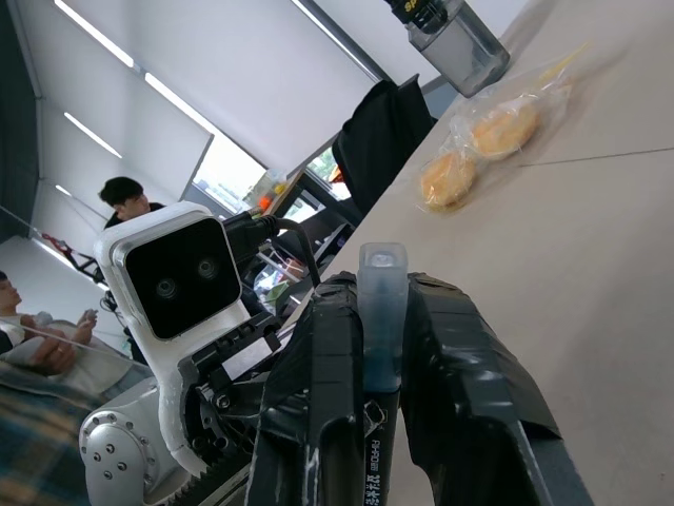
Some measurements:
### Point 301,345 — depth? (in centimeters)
6.9 cm

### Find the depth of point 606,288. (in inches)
8.6 in

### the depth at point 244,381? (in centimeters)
15.7 cm

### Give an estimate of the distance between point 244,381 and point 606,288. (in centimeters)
19.3 cm

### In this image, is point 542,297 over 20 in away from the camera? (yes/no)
No

